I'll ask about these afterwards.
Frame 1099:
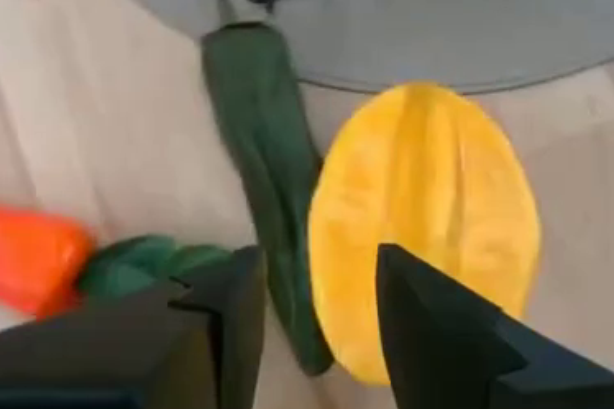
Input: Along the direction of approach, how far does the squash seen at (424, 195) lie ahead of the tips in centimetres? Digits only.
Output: 5.9
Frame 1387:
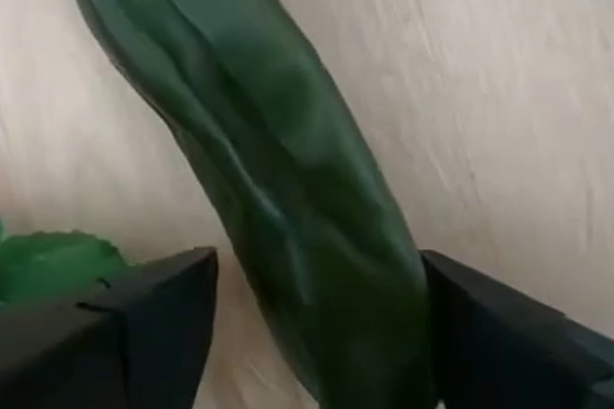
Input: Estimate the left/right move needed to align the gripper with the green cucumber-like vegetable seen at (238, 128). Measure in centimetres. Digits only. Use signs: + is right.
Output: -1.7
